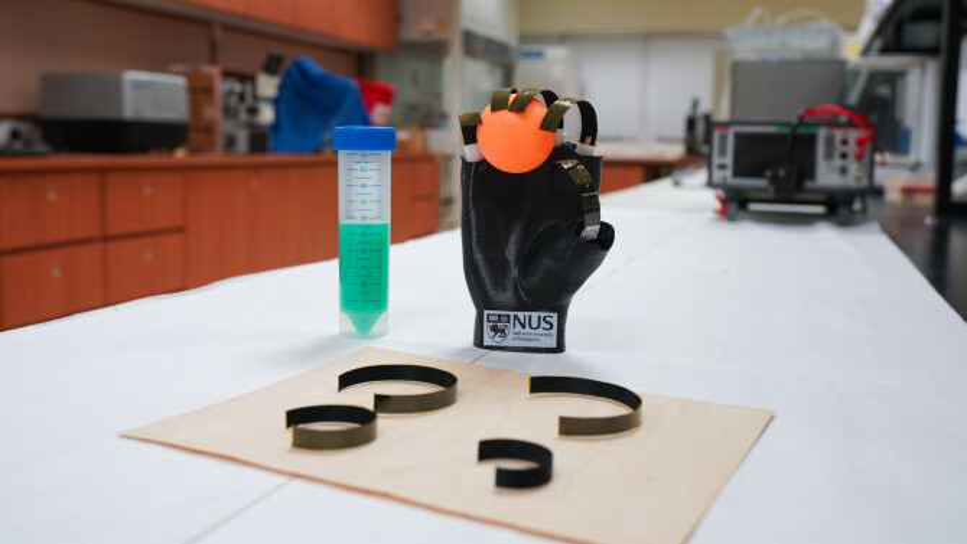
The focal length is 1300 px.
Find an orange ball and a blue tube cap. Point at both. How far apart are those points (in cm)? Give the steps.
Orange ball: at (514, 137), depth: about 68.1 cm
Blue tube cap: at (364, 139), depth: about 70.0 cm
Gap in the image plane: about 8.0 cm
Depth gap = 70.0 - 68.1 = 1.9 cm
Distance = sqrt(gap in the image plane^2 + depth gap^2) = sqrt(8.0^2 + 1.9^2) = 8.2 cm
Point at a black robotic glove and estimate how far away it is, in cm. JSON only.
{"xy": [530, 240], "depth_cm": 69.5}
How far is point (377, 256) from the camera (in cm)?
70.4
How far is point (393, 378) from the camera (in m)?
0.665
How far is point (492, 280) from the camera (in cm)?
69.9
